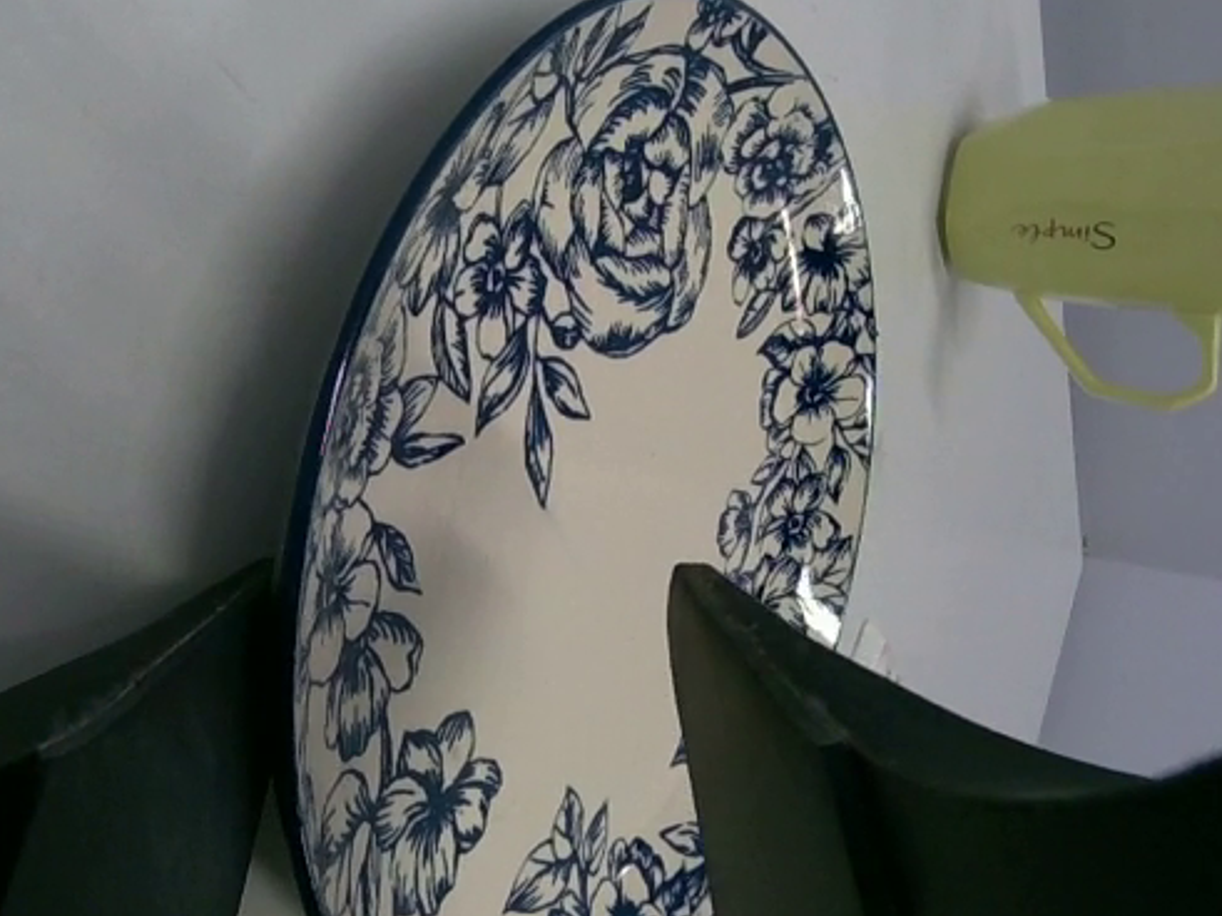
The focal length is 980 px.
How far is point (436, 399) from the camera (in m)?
0.16
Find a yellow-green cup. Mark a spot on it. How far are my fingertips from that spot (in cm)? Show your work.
Where the fingertips would meet: pixel (479, 582), depth ≈ 14.9 cm
Yellow-green cup: pixel (1153, 195), depth ≈ 33.1 cm
Forward = object depth − fingertip depth = 33.1 − 14.9 = 18.2 cm
Right of the fingertips ≈ 22.5 cm
Down from the fingertips ≈ -11.2 cm
Straight-line distance = √(forward² + right² + down²) = √(18.2² + 22.5² + (-11.2)²) = 31.0 cm
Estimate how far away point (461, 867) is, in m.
0.19
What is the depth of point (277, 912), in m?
0.16
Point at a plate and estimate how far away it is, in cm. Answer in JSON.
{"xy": [601, 382], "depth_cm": 20.2}
